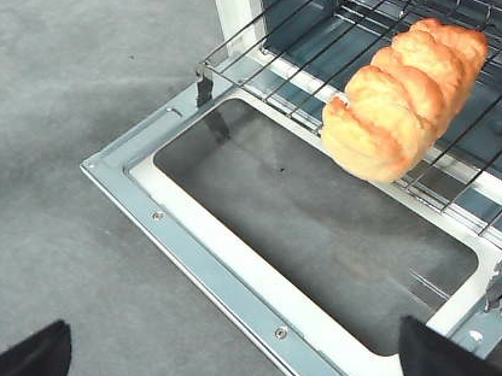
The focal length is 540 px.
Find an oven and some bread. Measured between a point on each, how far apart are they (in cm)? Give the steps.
Oven: pixel (314, 256), depth ≈ 37.6 cm
Bread: pixel (400, 104), depth ≈ 28.3 cm
Offset across the image ≈ 9.3 cm
Depth offset = 37.6 - 28.3 = 9.3 cm
Straight-line distance = √(offset across the image² + depth offset²) = √(9.3² + 9.3²) = 13.2 cm
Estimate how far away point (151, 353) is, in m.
0.36
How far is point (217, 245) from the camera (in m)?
0.35
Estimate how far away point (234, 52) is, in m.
0.45
